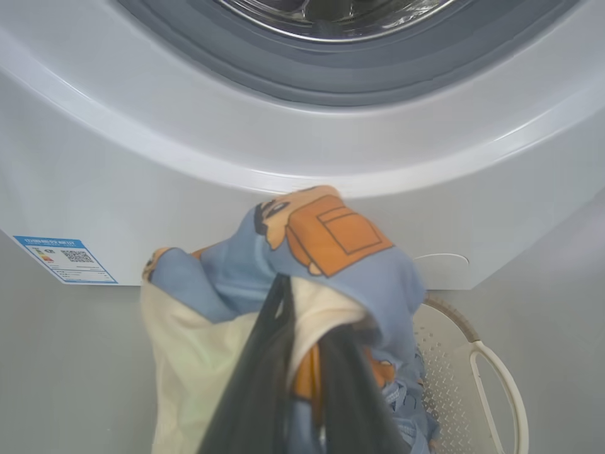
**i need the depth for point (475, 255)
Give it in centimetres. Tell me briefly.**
The camera sees point (475, 255) at a depth of 38 centimetres.

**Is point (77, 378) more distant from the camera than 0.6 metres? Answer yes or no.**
no

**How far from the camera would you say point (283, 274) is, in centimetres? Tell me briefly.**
From where the picture was taken, point (283, 274) is about 8 centimetres away.

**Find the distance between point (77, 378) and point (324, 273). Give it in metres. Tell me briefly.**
Point (77, 378) and point (324, 273) sit about 0.43 metres from each other.

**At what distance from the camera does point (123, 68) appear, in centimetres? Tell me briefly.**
The distance from the camera to point (123, 68) is 20 centimetres.

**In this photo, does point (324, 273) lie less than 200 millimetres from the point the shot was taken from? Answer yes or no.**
yes

